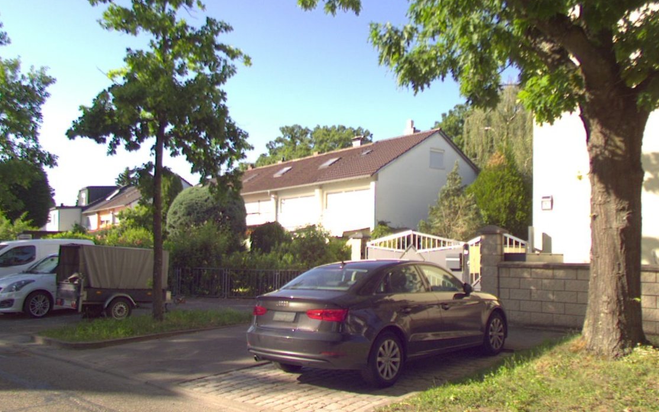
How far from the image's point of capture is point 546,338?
855 cm

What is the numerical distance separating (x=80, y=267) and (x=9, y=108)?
388 inches

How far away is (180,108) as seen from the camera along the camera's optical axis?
975cm

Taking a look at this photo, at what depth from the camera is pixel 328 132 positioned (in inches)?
2701

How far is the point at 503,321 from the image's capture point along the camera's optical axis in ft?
28.3

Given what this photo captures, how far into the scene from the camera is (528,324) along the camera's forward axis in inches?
421

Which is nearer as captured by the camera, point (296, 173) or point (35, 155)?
point (35, 155)

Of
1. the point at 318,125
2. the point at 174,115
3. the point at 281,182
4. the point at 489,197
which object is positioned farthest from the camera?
the point at 318,125

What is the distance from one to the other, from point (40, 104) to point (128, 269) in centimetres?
847

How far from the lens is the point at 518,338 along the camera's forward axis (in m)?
9.51

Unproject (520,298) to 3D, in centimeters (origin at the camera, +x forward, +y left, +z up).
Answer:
(1092, -353, -167)

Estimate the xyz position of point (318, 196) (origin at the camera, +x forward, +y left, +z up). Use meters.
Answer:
(34.92, 0.66, 0.54)

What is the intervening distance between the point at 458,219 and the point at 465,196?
1.36m

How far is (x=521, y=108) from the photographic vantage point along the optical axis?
1427 inches

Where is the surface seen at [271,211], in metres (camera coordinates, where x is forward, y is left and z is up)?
(38.85, 3.88, -0.35)

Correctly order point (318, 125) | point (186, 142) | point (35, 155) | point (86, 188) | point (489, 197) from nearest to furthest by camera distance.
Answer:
1. point (186, 142)
2. point (35, 155)
3. point (489, 197)
4. point (86, 188)
5. point (318, 125)

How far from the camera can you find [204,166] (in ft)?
42.6

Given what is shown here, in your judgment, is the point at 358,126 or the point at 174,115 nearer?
the point at 174,115

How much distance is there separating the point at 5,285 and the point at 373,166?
21.3m

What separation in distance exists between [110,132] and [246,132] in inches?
105

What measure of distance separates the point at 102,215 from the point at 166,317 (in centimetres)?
5255

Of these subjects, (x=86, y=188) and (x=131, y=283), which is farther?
(x=86, y=188)

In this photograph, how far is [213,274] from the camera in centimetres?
1824
